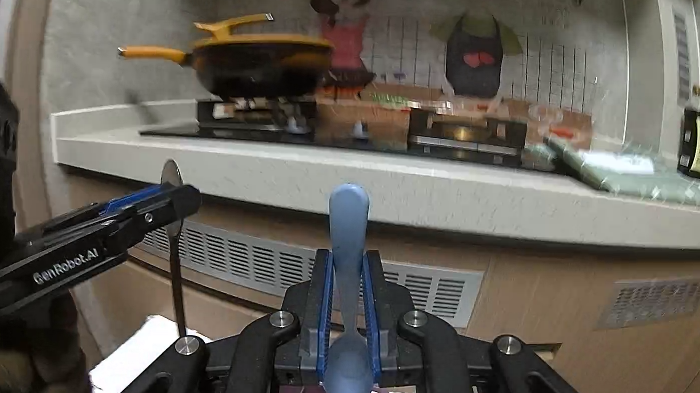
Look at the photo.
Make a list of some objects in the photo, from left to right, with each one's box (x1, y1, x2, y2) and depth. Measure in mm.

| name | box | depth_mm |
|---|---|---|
| black frying pan | [119, 14, 332, 100] | 498 |
| green cloth | [430, 14, 523, 55] | 725 |

